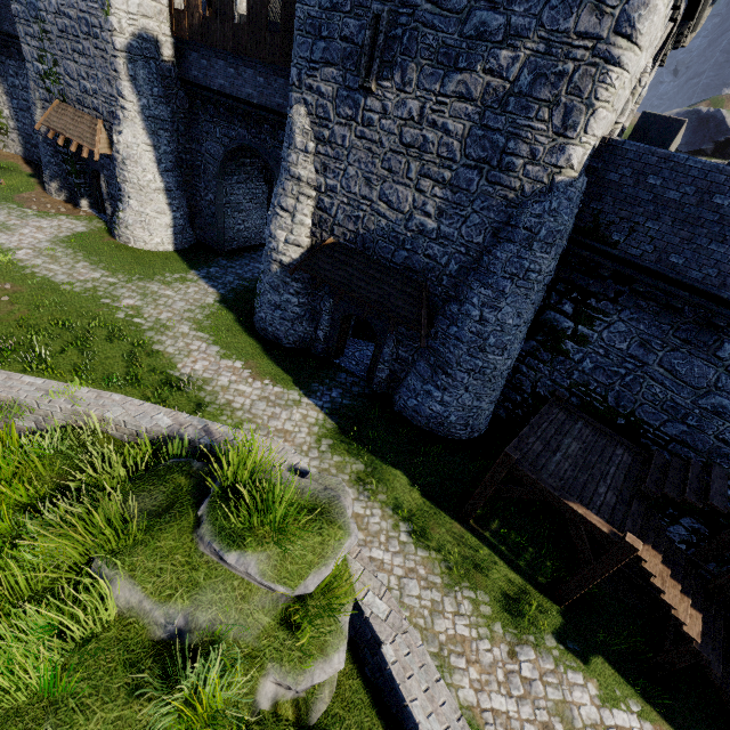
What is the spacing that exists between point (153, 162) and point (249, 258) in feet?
22.2

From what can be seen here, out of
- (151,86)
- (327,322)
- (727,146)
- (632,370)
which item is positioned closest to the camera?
(632,370)

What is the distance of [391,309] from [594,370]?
713 cm

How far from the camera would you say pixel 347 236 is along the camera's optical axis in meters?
13.7

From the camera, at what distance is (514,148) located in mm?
9711

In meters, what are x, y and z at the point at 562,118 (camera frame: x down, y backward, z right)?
(-6.04, -8.93, 4.84)

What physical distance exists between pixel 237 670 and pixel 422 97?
42.6 ft

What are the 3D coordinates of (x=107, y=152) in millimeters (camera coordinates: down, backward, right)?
(-11101, -19047, -13422)

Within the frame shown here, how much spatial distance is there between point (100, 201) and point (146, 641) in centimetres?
2762

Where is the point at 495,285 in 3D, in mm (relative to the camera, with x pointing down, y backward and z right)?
(-2391, -11008, 3939)

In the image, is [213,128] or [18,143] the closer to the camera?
[213,128]

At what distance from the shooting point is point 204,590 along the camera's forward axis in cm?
400

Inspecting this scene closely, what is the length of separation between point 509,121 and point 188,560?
11.7 m

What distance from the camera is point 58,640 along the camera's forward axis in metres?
3.59

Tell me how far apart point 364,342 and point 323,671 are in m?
15.2

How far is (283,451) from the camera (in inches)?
248

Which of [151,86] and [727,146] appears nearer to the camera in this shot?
[151,86]

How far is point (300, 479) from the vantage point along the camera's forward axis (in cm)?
528

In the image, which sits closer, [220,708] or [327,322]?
[220,708]

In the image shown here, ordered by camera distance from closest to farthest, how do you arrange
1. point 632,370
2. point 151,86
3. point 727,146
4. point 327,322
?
point 632,370, point 327,322, point 151,86, point 727,146

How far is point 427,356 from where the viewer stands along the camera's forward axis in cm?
1352

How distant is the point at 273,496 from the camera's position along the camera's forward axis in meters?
4.38

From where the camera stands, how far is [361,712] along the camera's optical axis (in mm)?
4270
